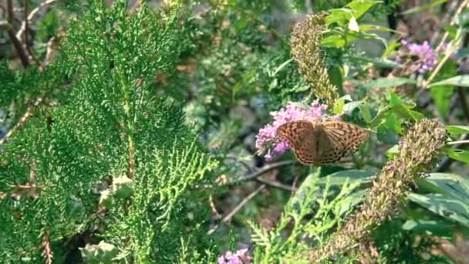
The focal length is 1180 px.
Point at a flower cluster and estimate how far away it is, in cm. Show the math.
Position in the image: (313, 57)
Endpoints: (304, 21), (329, 106)
Size in pixels = √((329 − 304)² + (106 − 21)²) = 89 px
Actual size ≈ 6.5 cm
Distance = focal length × actual size / size in pixels = 1180 × 6.5 / 89 = 86.2 cm
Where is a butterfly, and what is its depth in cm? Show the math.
Position in the image: (322, 140)
Endpoints: (277, 135), (366, 139)
Size in pixels = √((366 − 277)² + (139 − 135)²) = 89 px
Actual size ≈ 6.6 cm
Distance = focal length × actual size / size in pixels = 1180 × 6.6 / 89 = 87.5 cm
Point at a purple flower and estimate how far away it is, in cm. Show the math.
Position in the image: (281, 119)
Endpoints: (258, 149), (317, 102)
Size in pixels = √((317 − 258)² + (149 − 102)²) = 75 px
Actual size ≈ 5.8 cm
Distance = focal length × actual size / size in pixels = 1180 × 5.8 / 75 = 91.3 cm
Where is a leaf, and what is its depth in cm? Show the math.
Position in the image: (378, 62)
Endpoints: (344, 55), (403, 66)
Size in pixels = √((403 − 344)² + (66 − 55)²) = 60 px
Actual size ≈ 5.7 cm
Distance = focal length × actual size / size in pixels = 1180 × 5.7 / 60 = 112.1 cm
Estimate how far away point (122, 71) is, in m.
0.830
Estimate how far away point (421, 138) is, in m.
0.761
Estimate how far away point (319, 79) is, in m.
0.850
